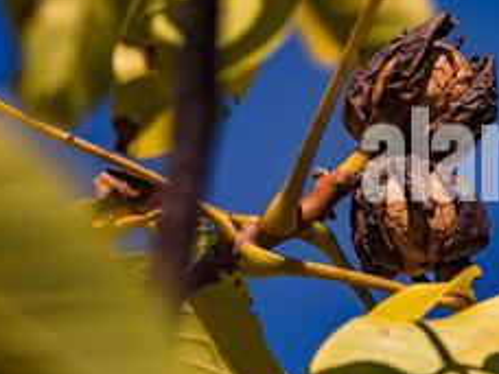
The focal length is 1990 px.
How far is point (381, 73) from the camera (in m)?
0.64
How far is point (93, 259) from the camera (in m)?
0.33
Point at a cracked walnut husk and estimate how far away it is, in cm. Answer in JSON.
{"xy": [423, 84], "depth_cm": 64.0}
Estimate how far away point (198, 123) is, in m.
0.33
